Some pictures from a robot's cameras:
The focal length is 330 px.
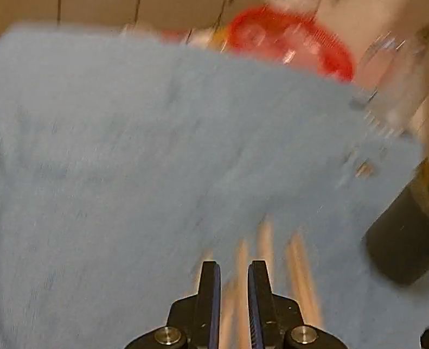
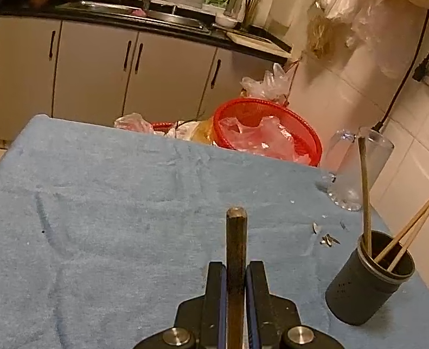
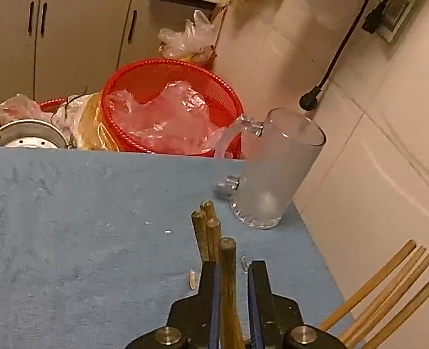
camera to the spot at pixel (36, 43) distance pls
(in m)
1.136 m, roughly.
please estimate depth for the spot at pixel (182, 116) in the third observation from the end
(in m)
I'd say 0.367 m.
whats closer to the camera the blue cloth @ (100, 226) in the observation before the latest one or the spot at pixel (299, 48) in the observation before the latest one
The blue cloth @ (100, 226) in the observation before the latest one, I think.
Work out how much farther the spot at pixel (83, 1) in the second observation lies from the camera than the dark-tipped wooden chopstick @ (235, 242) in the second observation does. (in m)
It's 1.469 m farther away.
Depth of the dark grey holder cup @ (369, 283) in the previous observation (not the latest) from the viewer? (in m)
Roughly 0.335 m from the viewpoint.
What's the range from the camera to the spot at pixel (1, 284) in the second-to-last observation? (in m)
It's roughly 0.278 m from the lens.
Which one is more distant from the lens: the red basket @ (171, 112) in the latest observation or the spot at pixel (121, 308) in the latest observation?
That's the red basket @ (171, 112) in the latest observation.
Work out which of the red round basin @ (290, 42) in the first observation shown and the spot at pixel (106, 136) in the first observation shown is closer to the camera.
It's the spot at pixel (106, 136) in the first observation shown.
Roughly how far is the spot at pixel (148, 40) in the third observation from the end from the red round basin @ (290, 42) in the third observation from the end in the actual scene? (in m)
About 0.381 m.
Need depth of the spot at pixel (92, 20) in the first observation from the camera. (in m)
The spot at pixel (92, 20) in the first observation sits about 1.312 m away.
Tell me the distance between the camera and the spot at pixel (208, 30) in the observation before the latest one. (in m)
It's roughly 1.518 m from the lens.
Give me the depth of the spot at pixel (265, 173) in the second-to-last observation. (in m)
Roughly 0.629 m from the viewpoint.
